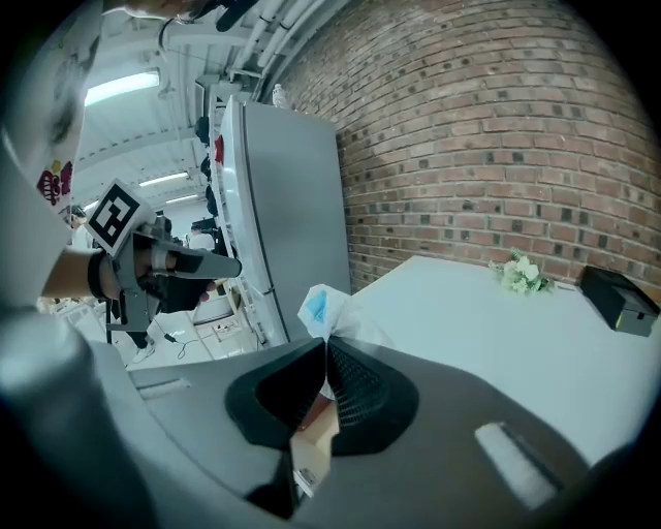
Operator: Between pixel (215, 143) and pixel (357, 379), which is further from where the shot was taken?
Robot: pixel (215, 143)
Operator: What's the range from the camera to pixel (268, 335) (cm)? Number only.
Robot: 100.3
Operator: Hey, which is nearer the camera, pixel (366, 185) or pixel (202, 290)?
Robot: pixel (202, 290)
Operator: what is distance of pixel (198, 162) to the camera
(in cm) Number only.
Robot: 280.2
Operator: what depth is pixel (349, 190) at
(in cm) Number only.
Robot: 86.4
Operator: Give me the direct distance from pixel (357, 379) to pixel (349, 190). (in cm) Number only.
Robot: 93.3
